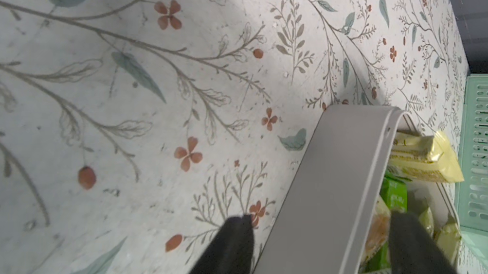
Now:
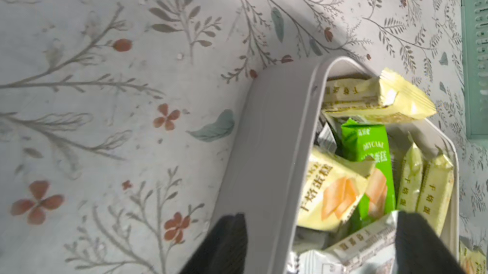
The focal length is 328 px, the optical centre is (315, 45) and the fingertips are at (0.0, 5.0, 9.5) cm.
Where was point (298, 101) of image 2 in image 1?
[373, 137]
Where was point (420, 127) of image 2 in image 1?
[433, 196]
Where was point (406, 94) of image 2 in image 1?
[447, 156]
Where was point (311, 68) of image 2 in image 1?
[385, 113]
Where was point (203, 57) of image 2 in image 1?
[298, 81]
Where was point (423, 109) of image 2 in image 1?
[455, 174]
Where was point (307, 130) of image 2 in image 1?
[380, 160]
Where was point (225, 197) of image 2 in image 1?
[289, 202]
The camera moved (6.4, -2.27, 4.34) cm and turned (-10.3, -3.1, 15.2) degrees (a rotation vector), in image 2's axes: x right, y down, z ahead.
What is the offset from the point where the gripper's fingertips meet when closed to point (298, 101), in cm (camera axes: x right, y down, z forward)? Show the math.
Match in image 1: (373, 137)
Lens distortion: small
Corrected for the turn = (373, 137) rotated by (10.3, 3.1, -15.2) degrees = (404, 57)
Shift in x = 404 - 298 = 106 px
Pixels from centre = 404 - 315 = 89 px
Depth = (focal length × move right - pixels from centre × move ahead) / shift = (328 × 6.4 - 89 × 4.34) / 106 = (2099.2 - 386.26) / 106 = 1712.94 / 106 = 16.2 cm
Right of the camera ≈ -0.8 cm
Down from the camera ≈ 2.6 cm
From the fingertips = (right, down, depth) - fingertips = (-0.8, 2.6, 16.2) - (0.0, 5.0, 9.5) = (-0.8, -2.4, 6.7) cm
Between the fingers? no
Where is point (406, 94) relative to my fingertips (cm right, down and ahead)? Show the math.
Match in image 1: (447, 156)
Lens distortion: small
Corrected for the turn = (447, 156) rotated by (10.3, 3.1, -15.2) degrees = (480, 56)
Shift in x = 480 - 406 = 74 px
Pixels from centre = 480 - 315 = 165 px
Depth = (focal length × move right - pixels from centre × move ahead) / shift = (328 × 6.4 - 165 × 4.34) / 74 = (2099.2 - 716.1) / 74 = 1383.1 / 74 = 18.7 cm
Right of the camera ≈ 5.1 cm
Down from the camera ≈ 2.6 cm
From the fingertips = (right, down, depth) - fingertips = (5.1, 2.6, 18.7) - (0.0, 5.0, 9.5) = (5.1, -2.4, 9.2) cm
Between the fingers? no
